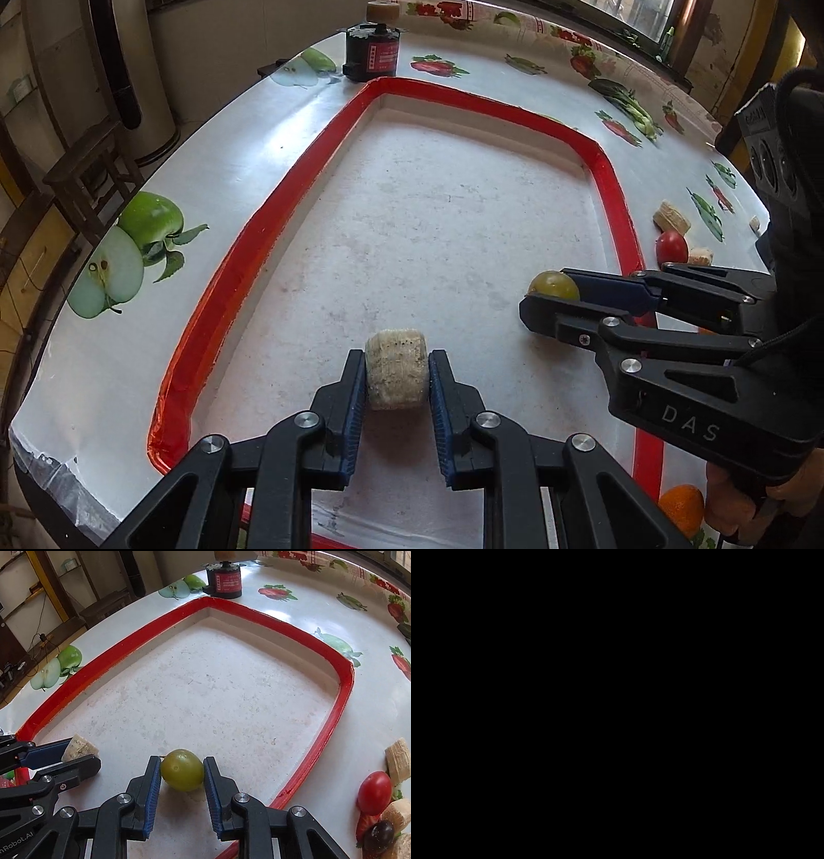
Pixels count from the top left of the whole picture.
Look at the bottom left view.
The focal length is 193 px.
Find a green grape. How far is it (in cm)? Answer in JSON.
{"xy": [182, 770], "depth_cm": 10.7}
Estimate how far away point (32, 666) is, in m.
1.225
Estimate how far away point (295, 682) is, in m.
0.154
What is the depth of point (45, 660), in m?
1.276
